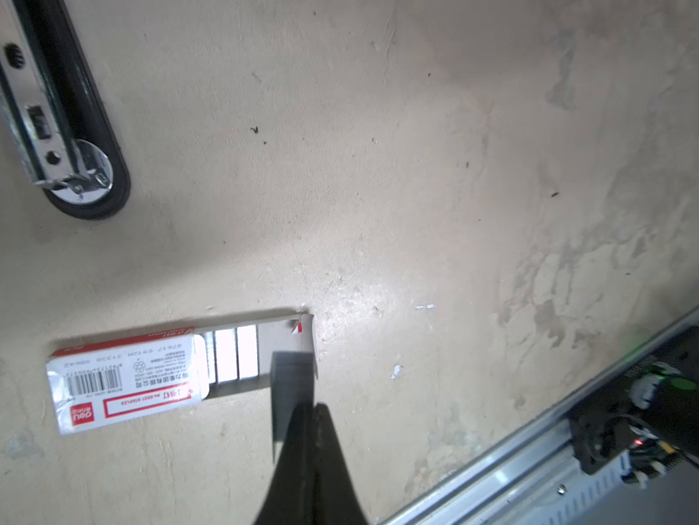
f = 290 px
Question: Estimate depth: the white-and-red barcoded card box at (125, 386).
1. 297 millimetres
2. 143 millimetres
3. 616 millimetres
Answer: 2.

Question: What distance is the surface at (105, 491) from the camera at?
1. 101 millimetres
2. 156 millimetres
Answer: 2.

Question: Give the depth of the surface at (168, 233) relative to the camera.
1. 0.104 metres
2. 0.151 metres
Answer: 2.

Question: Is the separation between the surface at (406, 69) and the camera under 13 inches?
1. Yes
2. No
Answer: 1.

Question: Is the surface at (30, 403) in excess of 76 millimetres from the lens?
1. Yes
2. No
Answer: 1.

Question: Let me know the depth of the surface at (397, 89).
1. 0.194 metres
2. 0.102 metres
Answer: 1.

